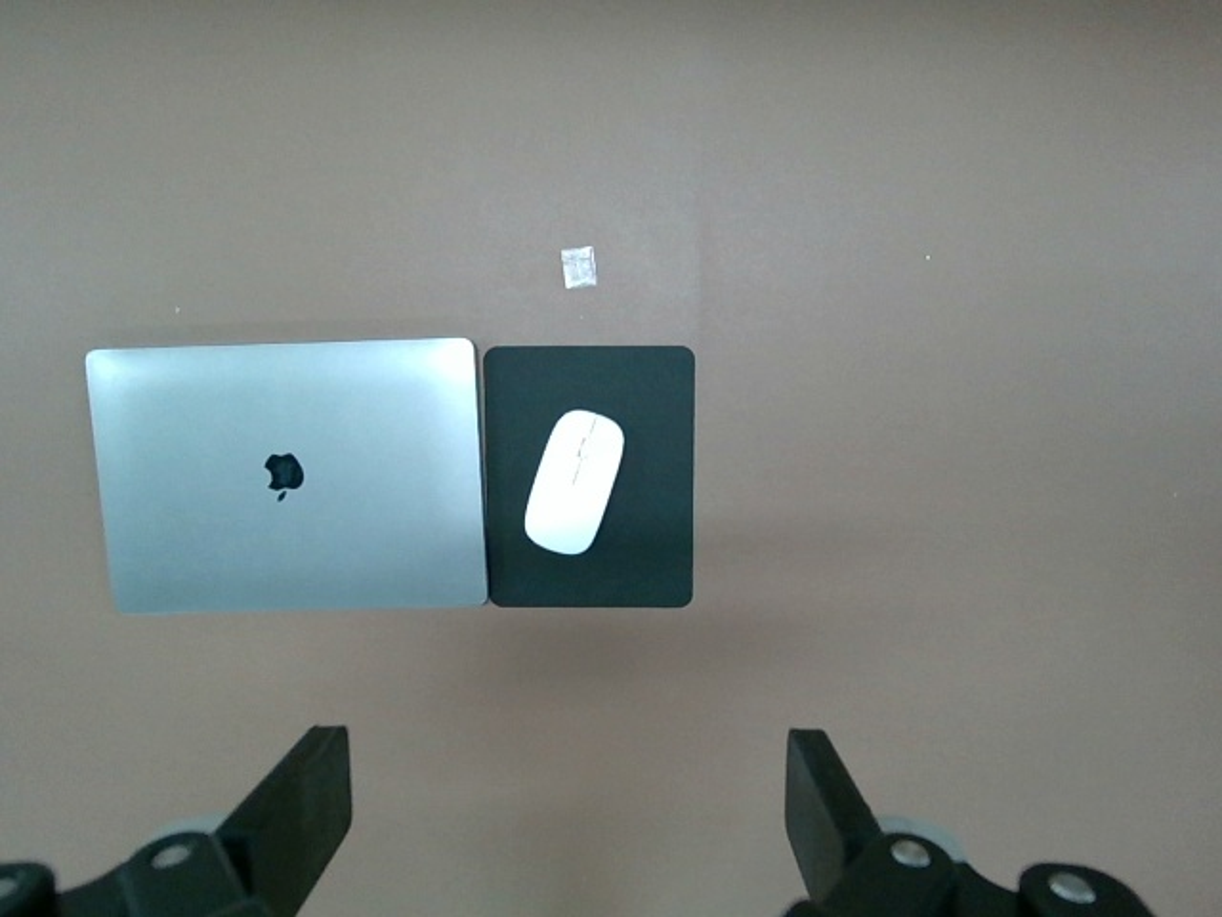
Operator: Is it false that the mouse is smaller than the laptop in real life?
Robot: no
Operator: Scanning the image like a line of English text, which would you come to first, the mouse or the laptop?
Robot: the laptop
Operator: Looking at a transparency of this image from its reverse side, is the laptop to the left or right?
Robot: right
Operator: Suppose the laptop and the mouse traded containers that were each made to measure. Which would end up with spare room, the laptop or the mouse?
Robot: the mouse
